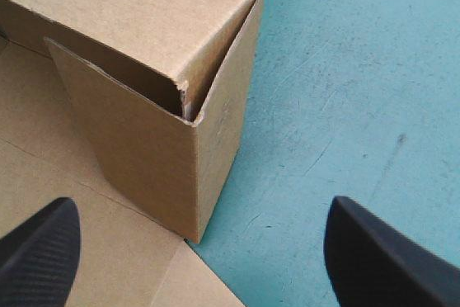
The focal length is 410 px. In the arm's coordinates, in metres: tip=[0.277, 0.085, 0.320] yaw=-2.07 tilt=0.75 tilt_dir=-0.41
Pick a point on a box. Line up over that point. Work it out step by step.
Box: at (149, 28)
Going straight down, the gripper lands at: (217, 264)
Error right in the picture ≈ -0.028 m
Error up in the picture ≈ 0.094 m
Picture right, in the arm's axes = (cos(yaw), sin(yaw)) = (cos(-2.07), sin(-2.07)) = (-0.479, -0.878)
Picture up, in the arm's axes = (-sin(yaw), cos(yaw)) = (0.878, -0.479)
Move = error right × picture right + error up × picture up = -0.028 × (-0.479, -0.878) + 0.094 × (0.878, -0.479) = (0.096, -0.020) m
New position = tip + move = (0.277, 0.085) + (0.096, -0.020) = (0.373, 0.065) m
Distance to move = √(0.096² + (-0.020)²) = 0.098 m
Lined up already (within 0.02 m)? 0.098 ≥ 0.02, so no
